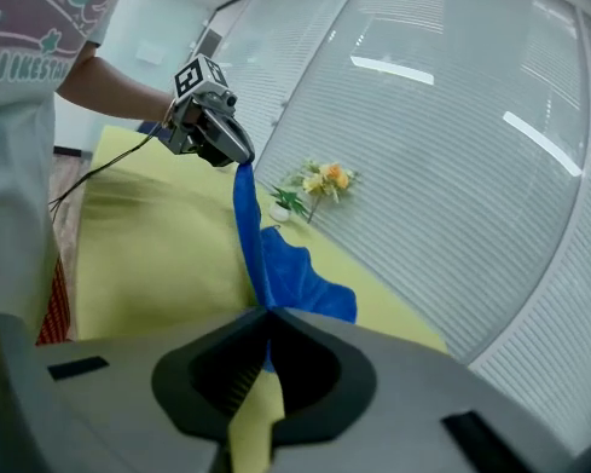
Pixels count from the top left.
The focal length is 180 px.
**What distance separates the spot at pixel [369, 276] from the camera in centimetres? Roughly is fine. Just the number.**
54

**Depth estimate for the spot at pixel [346, 271], please. Answer in centimetres. Roughly is fine. Just the number.**
48

**The spot at pixel [346, 271] to the spot at pixel [369, 276], how far in centimetres? Roughly is fine. Just the number.**
11

